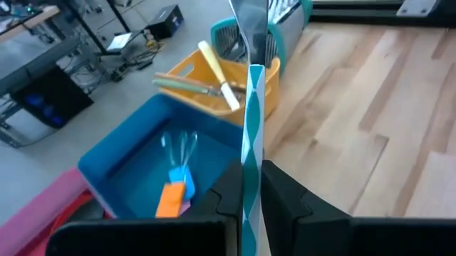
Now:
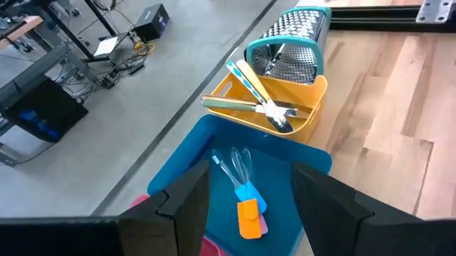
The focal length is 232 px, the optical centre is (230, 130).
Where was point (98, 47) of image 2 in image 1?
[112, 42]
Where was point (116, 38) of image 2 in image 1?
[130, 34]
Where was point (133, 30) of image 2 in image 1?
[147, 28]
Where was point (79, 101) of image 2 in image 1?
[86, 91]
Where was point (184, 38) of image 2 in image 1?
[195, 39]
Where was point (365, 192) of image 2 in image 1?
[303, 186]
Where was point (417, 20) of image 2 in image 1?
[398, 13]
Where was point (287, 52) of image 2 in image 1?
hidden
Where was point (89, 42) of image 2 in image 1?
[105, 37]
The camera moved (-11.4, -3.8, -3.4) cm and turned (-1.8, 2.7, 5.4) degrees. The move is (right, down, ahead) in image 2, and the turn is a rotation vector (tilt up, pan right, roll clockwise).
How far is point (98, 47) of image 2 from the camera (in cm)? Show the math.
Match in image 1: (112, 42)
Lens distortion: small
With the camera's turn undone = (112, 42) rotated by (1.8, -2.7, -5.4) degrees = (88, 44)
Parallax in x = 88 - 98 = -10 px
Pixels from centre = 88 - 230 = -142 px
Depth = (focal length * move right - pixels from centre * move ahead) / parallax = (232 * (-11.4) - (-142) * (-3.4)) / (-10) = (-2644.8 - 482.8) / (-10) = -3127.6 / (-10) = 312.8 cm
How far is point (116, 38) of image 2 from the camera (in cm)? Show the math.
Match in image 1: (130, 34)
Lens distortion: small
With the camera's turn undone = (130, 34) rotated by (1.8, -2.7, -5.4) degrees = (106, 34)
Parallax in x = 106 - 116 = -10 px
Pixels from centre = 106 - 230 = -124 px
Depth = (focal length * move right - pixels from centre * move ahead) / parallax = (232 * (-11.4) - (-124) * (-3.4)) / (-10) = (-2644.8 - 421.6) / (-10) = -3066.4 / (-10) = 306.6 cm
